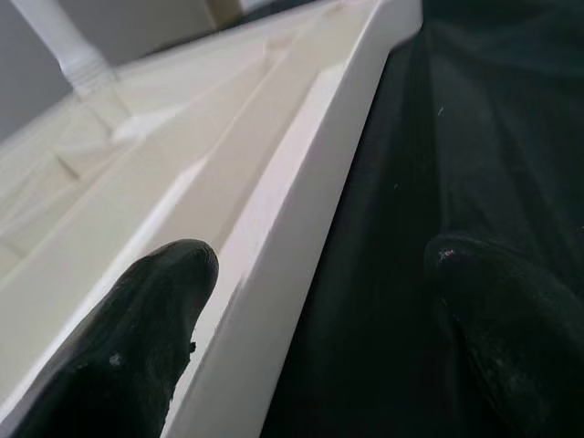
In this image, the spot at pixel (445, 16) is behind the spot at pixel (544, 230) by roughly 174mm.
From where the picture was taken, the spot at pixel (475, 196) is about 144mm away.
The spot at pixel (381, 213) sits 159mm from the camera.
Between the spot at pixel (442, 239) and the spot at pixel (346, 178), the greater distance from the camera belongs to the spot at pixel (346, 178).
Measured point to point, the spot at pixel (445, 16) and the spot at pixel (475, 196) are 219mm apart.
